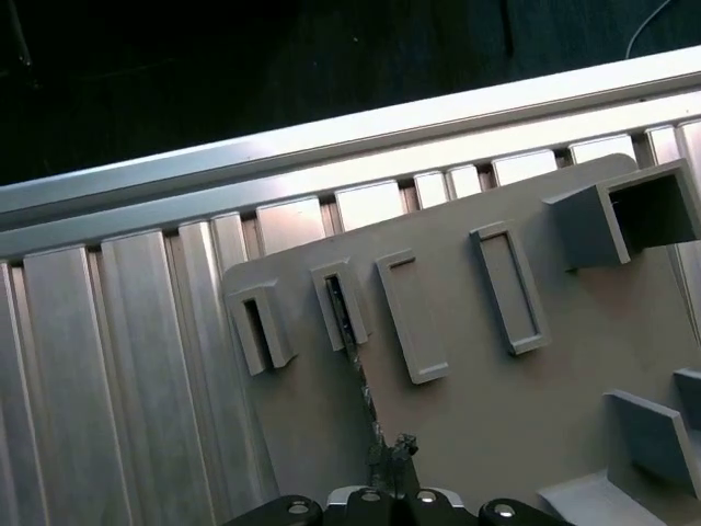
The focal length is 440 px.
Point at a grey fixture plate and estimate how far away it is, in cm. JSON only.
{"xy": [507, 424], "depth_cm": 20.4}
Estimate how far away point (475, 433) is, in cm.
20.4
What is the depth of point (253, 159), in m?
0.212
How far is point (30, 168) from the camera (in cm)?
105.0
